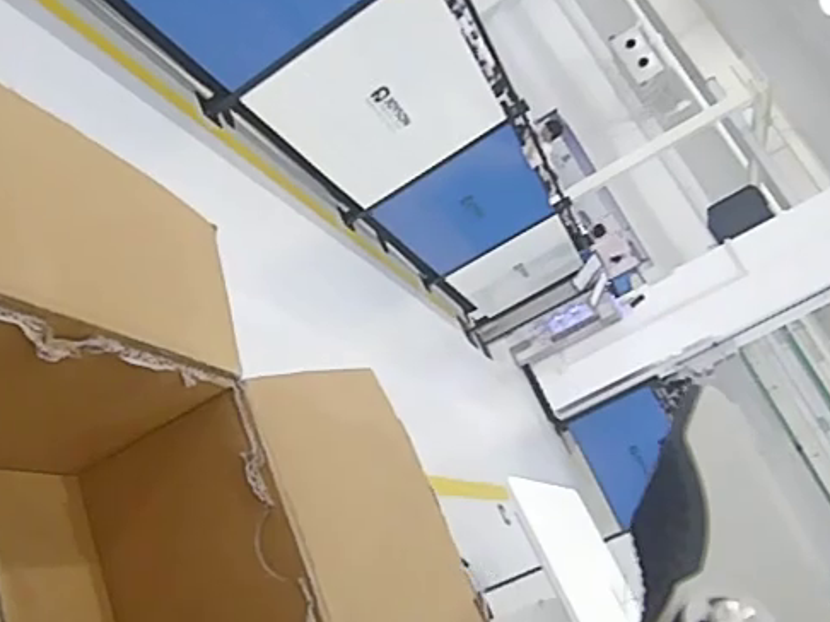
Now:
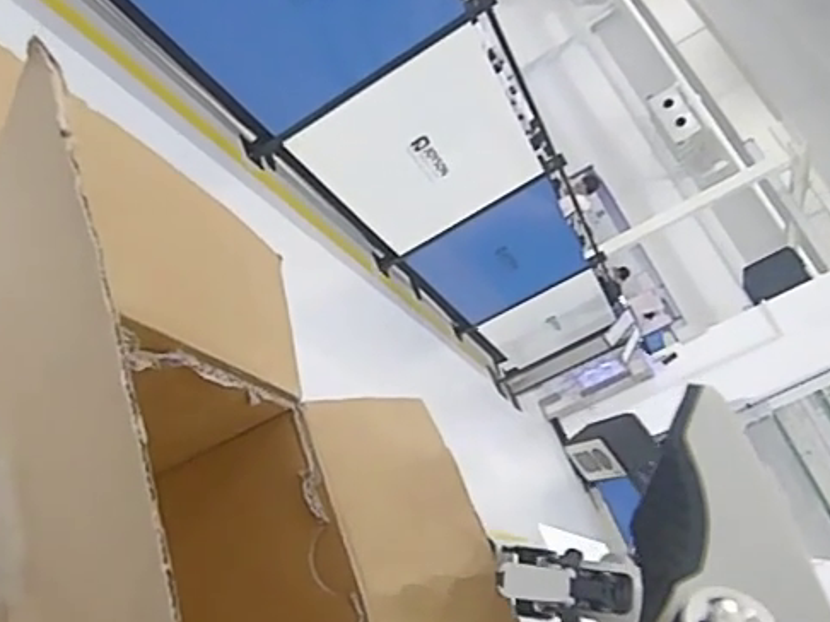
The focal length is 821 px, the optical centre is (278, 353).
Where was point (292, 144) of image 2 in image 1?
[250, 99]
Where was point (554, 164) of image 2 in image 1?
[517, 110]
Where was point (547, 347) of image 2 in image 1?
[516, 295]
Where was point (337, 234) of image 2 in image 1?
[300, 191]
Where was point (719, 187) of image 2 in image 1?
[683, 126]
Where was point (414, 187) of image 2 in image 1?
[376, 138]
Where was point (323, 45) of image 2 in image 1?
out of view
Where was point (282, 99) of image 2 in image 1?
[238, 54]
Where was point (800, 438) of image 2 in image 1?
[766, 373]
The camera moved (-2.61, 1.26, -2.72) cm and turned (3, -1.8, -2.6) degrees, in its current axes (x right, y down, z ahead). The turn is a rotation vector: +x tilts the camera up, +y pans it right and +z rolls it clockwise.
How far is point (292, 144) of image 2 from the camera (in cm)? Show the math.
Match in image 1: (250, 99)
Lens distortion: small
With the camera's turn undone = (250, 99) rotated by (-3, 1.8, 2.6) degrees = (286, 145)
Parallax in x = 286 - 292 = -6 px, too small to triangulate
Depth ≈ 341.6 cm
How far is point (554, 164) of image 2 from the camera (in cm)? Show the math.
Match in image 1: (517, 110)
Lens distortion: small
With the camera's turn undone = (517, 110) rotated by (-3, 1.8, 2.6) degrees = (552, 165)
Parallax in x = 552 - 554 = -2 px, too small to triangulate
Depth ≈ 390.5 cm
